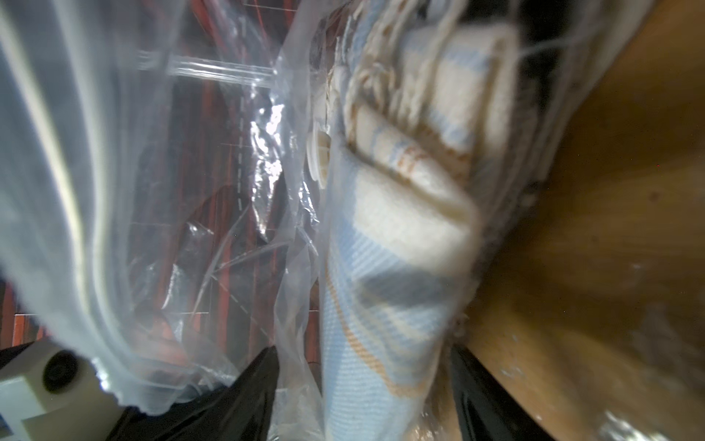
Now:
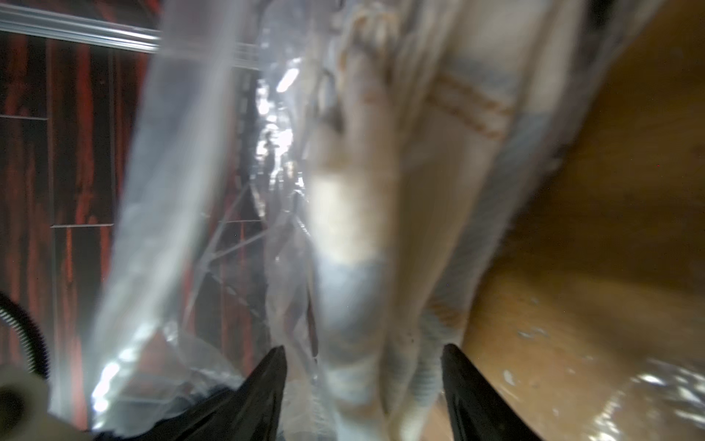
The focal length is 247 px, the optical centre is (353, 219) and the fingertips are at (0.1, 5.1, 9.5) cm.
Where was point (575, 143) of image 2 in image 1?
[548, 181]
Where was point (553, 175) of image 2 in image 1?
[527, 213]
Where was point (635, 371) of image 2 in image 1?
[596, 424]
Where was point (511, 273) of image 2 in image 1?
[496, 306]
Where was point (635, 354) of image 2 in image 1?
[594, 407]
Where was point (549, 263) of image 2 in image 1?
[526, 301]
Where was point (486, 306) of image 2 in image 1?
[474, 338]
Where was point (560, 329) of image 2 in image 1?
[534, 371]
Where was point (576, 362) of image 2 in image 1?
[546, 408]
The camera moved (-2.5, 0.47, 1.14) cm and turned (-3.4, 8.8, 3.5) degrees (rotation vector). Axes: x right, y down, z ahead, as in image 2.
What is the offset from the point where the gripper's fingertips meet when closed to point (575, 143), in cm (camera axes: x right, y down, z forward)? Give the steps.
Same point in image 1: (548, 181)
Lens distortion: small
With the camera's turn undone = (548, 181) rotated by (3.4, -8.8, -3.5) degrees = (492, 161)
Shift in x = 492 - 575 = -83 px
Pixels from centre = 492 - 353 = 139 px
Depth = (focal length * move right - pixels from centre * move ahead) / shift = (247 * (-2.5) - 139 * 1.14) / (-83) = (-617.5 - 158.46) / (-83) = -775.96 / (-83) = 9.3 cm
Right of the camera: about 8.4 cm
Down from the camera: about -2.7 cm
Offset = (right, down, depth) - fingertips = (8.4, -2.7, 9.3) - (0.1, 5.1, 9.5) = (8.3, -7.8, -0.2) cm
Would closing now pinch that exact spot? no
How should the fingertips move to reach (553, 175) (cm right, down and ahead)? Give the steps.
Same point in image 1: (527, 213)
Lens distortion: small
With the camera's turn undone = (527, 213) rotated by (3.4, -8.8, -3.5) degrees = (475, 191)
Shift in x = 475 - 553 = -78 px
Pixels from centre = 475 - 353 = 122 px
Depth = (focal length * move right - pixels from centre * move ahead) / shift = (247 * (-2.5) - 122 * 1.14) / (-78) = (-617.5 - 139.08) / (-78) = -756.58 / (-78) = 9.7 cm
Right of the camera = (x - centre x) * depth / focal length = (553 - 353) * 9.7 / 247 = 7.9 cm
Down from the camera = (y - centre y) * depth / focal length = (175 - 219) * 9.7 / 247 = -1.7 cm
Offset = (right, down, depth) - fingertips = (7.9, -1.7, 9.7) - (0.1, 5.1, 9.5) = (7.8, -6.8, 0.2) cm
Would closing now pinch that exact spot? no
